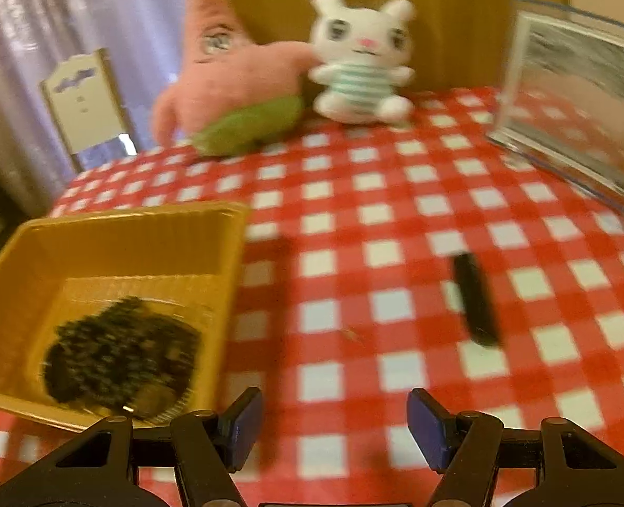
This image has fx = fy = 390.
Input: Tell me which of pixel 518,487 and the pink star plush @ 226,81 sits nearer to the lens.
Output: pixel 518,487
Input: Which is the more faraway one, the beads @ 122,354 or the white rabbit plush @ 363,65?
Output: white rabbit plush
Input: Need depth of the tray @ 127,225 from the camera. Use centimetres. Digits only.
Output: 33.9
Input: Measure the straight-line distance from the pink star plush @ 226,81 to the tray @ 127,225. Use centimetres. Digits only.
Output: 21.2
